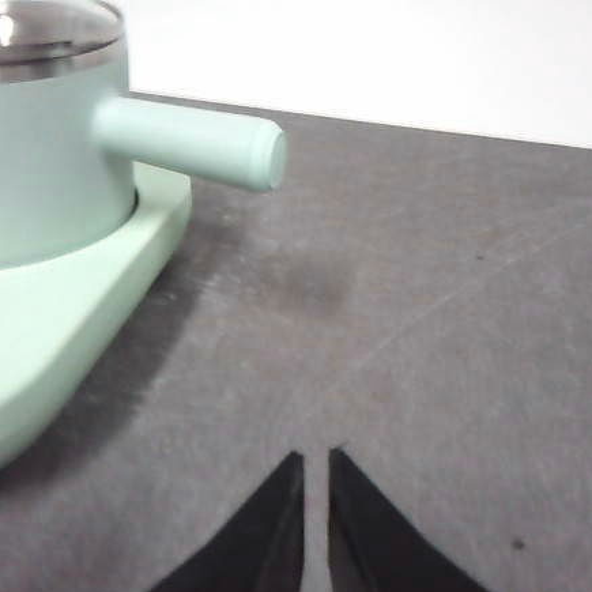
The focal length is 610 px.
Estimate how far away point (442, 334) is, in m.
0.365
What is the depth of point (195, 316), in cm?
35.7
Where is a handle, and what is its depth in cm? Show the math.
Location: (229, 149)
Endpoints: (97, 117), (284, 160)
Apparent size = sqrt((284 - 97)^2 + (160 - 117)^2) = 192 px
Physical size ≈ 8.5 cm
Distance = focal length * physical size / apparent size = 610 * 8.5 / 192 = 27.0 cm
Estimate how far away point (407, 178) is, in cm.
56.6
